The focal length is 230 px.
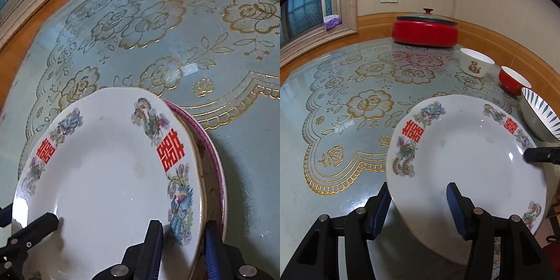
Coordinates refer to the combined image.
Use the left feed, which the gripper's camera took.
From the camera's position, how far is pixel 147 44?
284mm

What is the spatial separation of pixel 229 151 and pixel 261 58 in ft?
0.325

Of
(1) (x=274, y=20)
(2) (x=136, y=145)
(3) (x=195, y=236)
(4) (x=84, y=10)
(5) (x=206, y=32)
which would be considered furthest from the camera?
(4) (x=84, y=10)

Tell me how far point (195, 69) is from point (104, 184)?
0.465 ft

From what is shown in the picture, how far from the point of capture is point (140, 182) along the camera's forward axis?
0.518 feet

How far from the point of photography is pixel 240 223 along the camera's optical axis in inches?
5.39

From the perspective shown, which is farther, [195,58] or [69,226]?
[195,58]

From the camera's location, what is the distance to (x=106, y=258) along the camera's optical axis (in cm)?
15.3

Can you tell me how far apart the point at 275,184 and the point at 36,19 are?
171.9 centimetres

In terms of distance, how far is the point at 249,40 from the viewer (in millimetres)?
198

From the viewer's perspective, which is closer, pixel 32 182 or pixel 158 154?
pixel 158 154

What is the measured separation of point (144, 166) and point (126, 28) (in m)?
0.270

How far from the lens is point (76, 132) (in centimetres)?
20.8

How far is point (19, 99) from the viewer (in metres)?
0.495

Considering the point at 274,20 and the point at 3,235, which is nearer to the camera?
the point at 274,20

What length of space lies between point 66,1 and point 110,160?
1.509 meters

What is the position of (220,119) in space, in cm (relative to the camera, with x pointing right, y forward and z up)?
(6.5, 17.9, 1.8)

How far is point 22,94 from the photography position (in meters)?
0.499

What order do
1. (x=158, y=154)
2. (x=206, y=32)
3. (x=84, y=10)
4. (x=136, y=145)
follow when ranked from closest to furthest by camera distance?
(x=158, y=154) → (x=136, y=145) → (x=206, y=32) → (x=84, y=10)

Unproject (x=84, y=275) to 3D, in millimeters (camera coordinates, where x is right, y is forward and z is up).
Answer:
(-49, 156, -105)

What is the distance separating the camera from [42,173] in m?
0.211

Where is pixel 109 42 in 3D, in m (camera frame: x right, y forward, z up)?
(-0.055, 0.346, 0.159)
